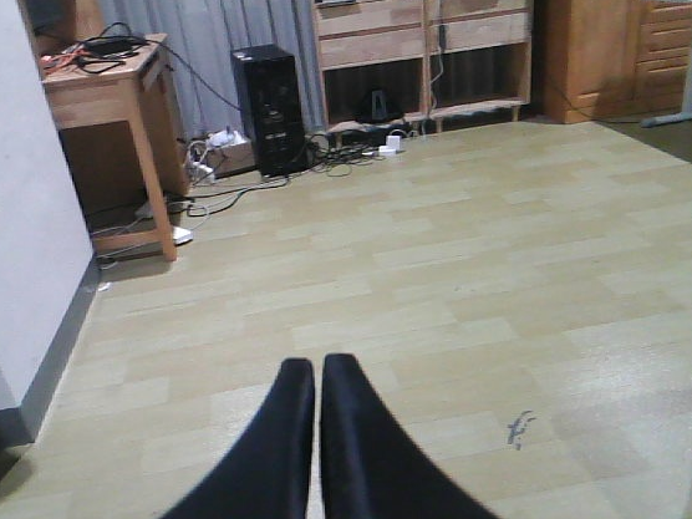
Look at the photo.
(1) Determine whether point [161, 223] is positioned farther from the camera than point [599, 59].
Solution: No
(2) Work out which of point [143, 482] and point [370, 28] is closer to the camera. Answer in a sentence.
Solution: Comparing how far point [143, 482] and point [370, 28] are from the camera, the nearer is point [143, 482].
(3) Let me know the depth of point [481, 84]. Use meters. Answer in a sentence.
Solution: In this image, the depth of point [481, 84] is roughly 3.81 m.
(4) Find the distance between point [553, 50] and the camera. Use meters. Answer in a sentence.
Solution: As far as I can tell, point [553, 50] is 3.42 m from the camera.
